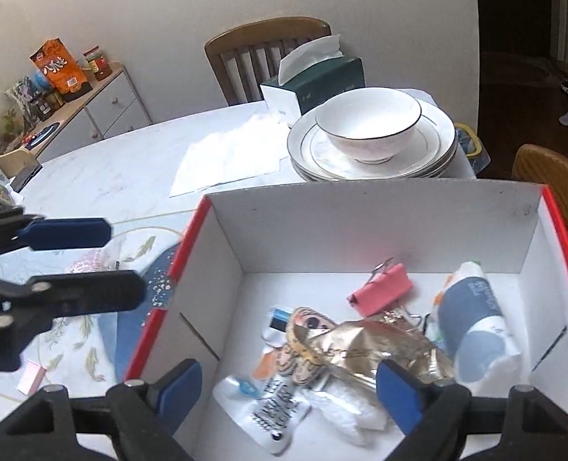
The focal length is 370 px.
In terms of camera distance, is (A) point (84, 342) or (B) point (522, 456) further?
(A) point (84, 342)

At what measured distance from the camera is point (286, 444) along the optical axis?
0.811 ft

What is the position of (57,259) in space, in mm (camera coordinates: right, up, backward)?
(-362, -36, -512)

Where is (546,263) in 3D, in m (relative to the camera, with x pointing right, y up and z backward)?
(0.196, -0.018, -0.227)

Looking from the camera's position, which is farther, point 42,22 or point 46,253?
point 42,22

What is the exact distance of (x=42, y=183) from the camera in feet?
2.498

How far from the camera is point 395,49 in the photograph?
113.5 centimetres

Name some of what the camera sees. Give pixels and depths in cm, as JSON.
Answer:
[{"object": "pale marble-look table", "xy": [109, 172], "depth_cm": 65.7}, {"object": "green tissue box", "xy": [324, 81], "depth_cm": 52.9}, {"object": "red-rimmed white box", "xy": [448, 217], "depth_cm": 27.6}, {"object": "flat white tissue", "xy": [228, 158], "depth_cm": 55.4}, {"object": "floral mat", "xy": [83, 332], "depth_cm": 38.9}]

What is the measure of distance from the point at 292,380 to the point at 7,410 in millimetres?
373

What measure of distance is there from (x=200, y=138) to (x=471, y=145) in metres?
1.026

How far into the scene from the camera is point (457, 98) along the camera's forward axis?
1222 mm

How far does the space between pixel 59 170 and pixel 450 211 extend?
85.0cm

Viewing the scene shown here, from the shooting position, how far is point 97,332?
38.2 cm

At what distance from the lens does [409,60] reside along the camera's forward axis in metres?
1.156

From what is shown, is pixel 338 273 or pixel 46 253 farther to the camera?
pixel 46 253

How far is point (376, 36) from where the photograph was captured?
3.657 ft

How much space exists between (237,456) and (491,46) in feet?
10.153

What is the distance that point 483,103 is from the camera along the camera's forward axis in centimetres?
188.1
